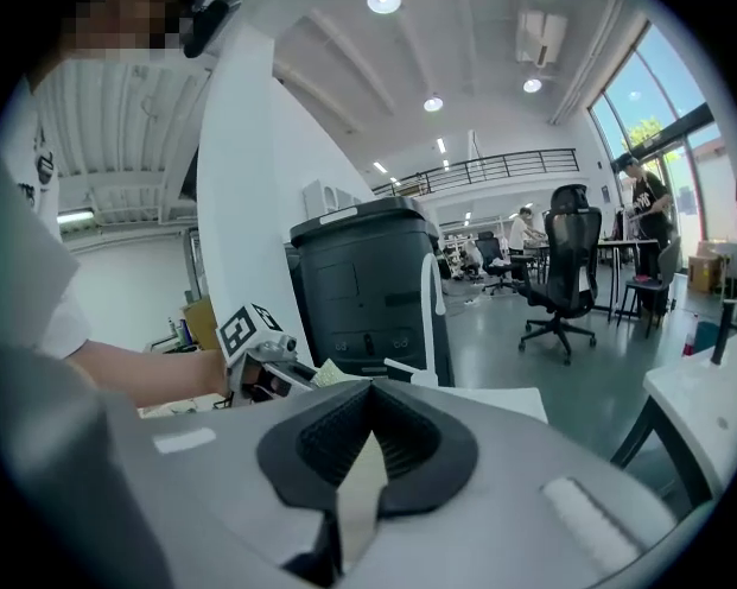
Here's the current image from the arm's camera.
closest to cam between the surface at (x=292, y=254) and the surface at (x=476, y=248)? Answer: the surface at (x=292, y=254)
Depth reading at the surface at (x=489, y=418)? Answer: Around 5.5 centimetres.
The surface at (x=440, y=130) farther than the surface at (x=510, y=330) by? Answer: Approximately 239.0 centimetres.
Please report the distance between the lens and the surface at (x=269, y=157). Answer: Around 53.8 centimetres.
From the camera, how far is the surface at (x=297, y=325)? Answer: The surface at (x=297, y=325) sits about 63.3 centimetres away.
Measure the straight-line distance from the surface at (x=269, y=157) to the surface at (x=292, y=254). Answer: I get 49.9 centimetres.
